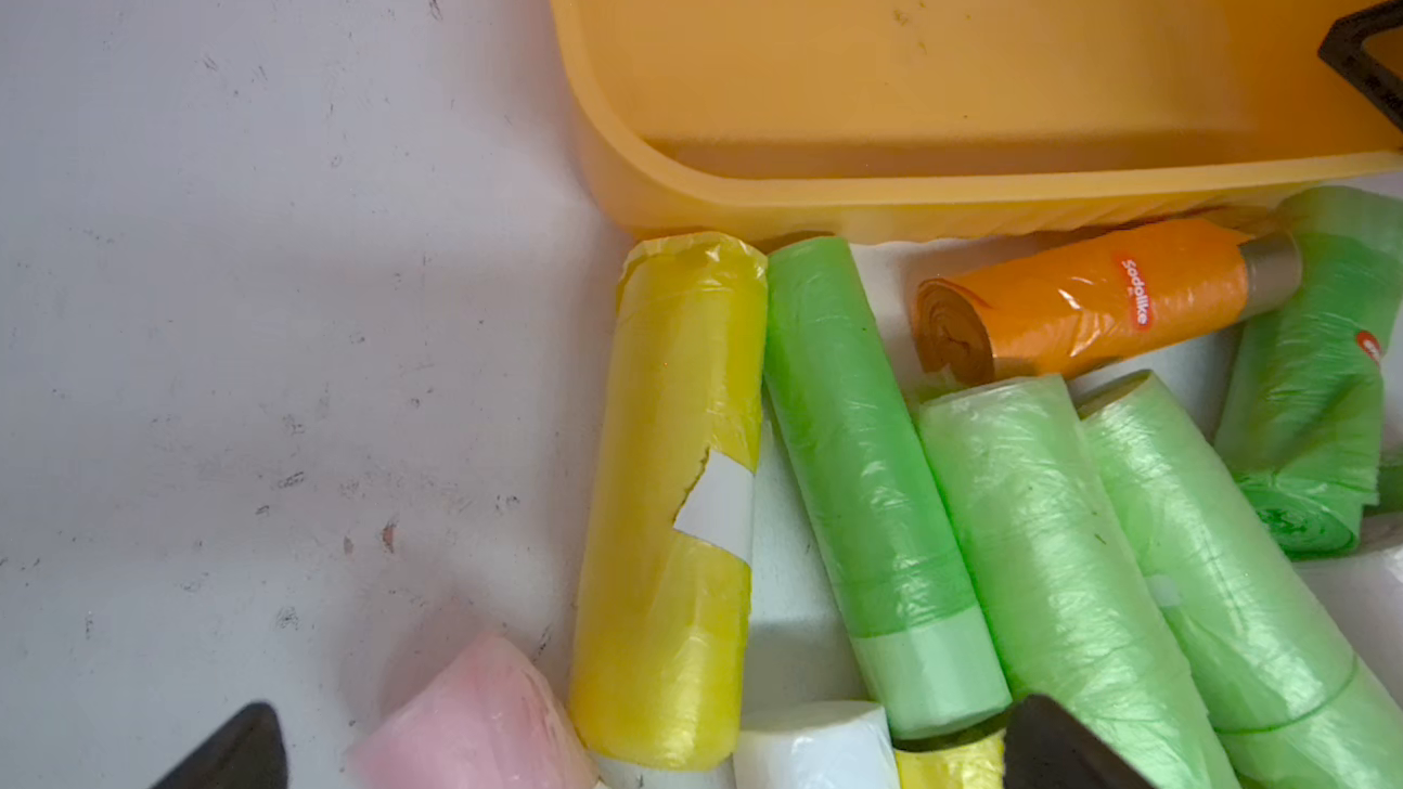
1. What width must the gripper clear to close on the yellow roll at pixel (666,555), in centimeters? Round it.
Width-wise, the yellow roll at pixel (666,555) comes in at 5 centimeters.
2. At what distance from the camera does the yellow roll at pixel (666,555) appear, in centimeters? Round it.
The yellow roll at pixel (666,555) is at a depth of 20 centimeters.
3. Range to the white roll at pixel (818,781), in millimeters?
From the lens, the white roll at pixel (818,781) is about 195 millimeters away.
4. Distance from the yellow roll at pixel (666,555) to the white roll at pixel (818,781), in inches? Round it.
The 3D distance between the white roll at pixel (818,781) and the yellow roll at pixel (666,555) comes to 3 inches.
